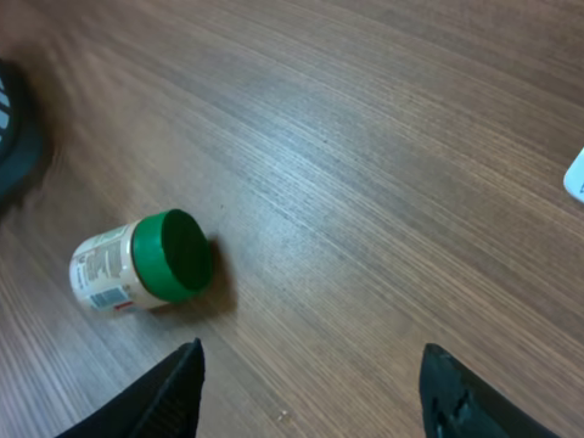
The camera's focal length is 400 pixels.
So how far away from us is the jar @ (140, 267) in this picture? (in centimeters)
26.7 centimeters
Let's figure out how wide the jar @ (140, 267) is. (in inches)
2.4 inches
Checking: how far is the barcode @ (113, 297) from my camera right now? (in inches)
10.9 inches
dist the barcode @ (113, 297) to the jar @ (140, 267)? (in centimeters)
3.4 centimeters
